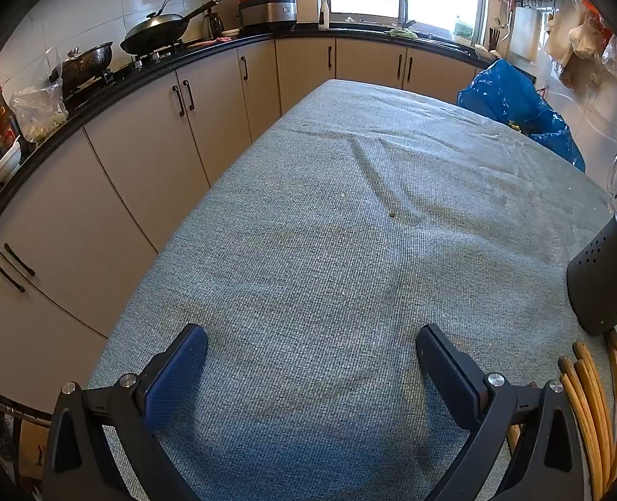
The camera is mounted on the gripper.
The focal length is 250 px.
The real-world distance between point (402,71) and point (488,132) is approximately 104 centimetres.
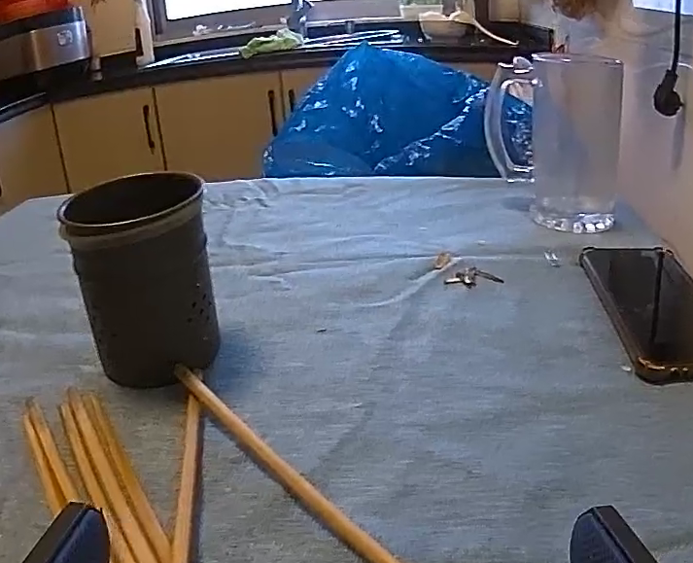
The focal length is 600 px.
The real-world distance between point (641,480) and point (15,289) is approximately 47 centimetres.
